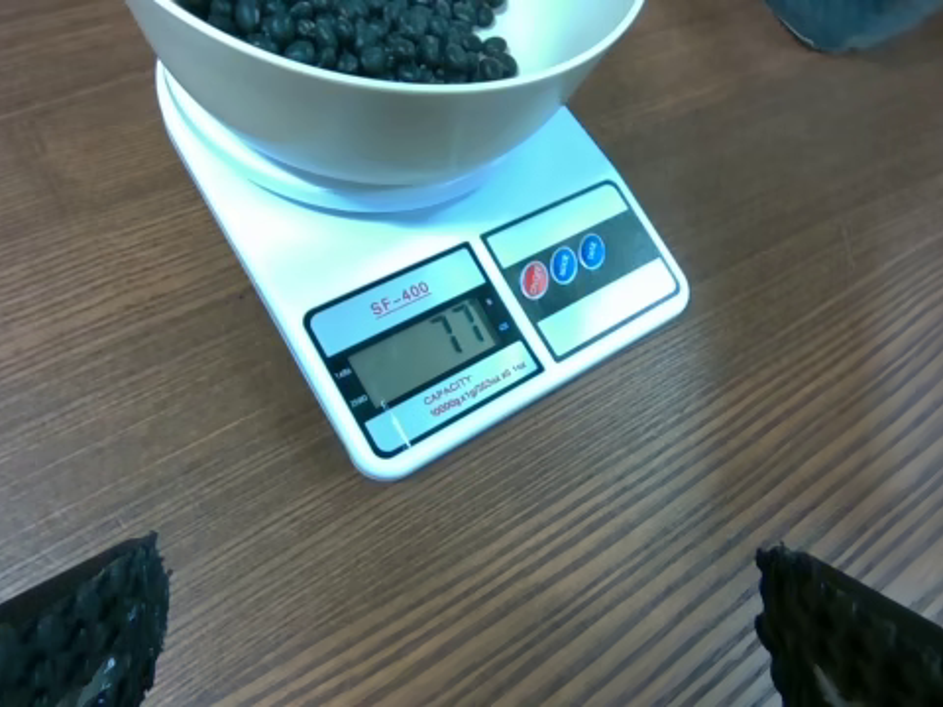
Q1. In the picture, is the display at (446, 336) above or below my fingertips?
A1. The display at (446, 336) appears above the fingertips in the picture.

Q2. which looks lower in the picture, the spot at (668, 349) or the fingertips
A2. The fingertips are lower in the picture.

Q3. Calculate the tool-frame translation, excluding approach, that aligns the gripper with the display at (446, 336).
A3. Shift 0.010 m to the left and 0.021 m down.

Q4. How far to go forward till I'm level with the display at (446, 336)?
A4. Close to 0.133 m.

